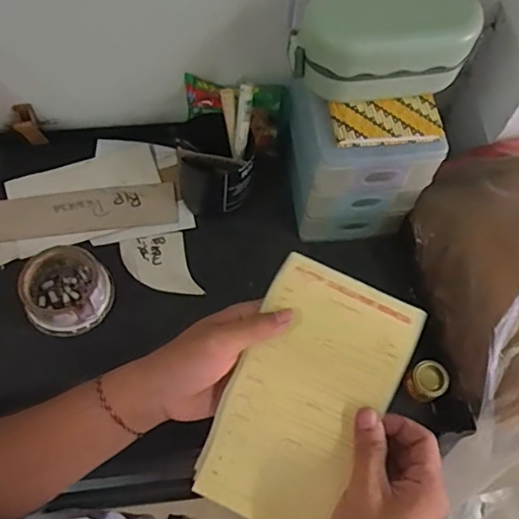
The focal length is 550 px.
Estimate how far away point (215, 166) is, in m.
0.647
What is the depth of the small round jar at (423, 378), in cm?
62.3
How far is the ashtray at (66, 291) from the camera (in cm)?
65.1
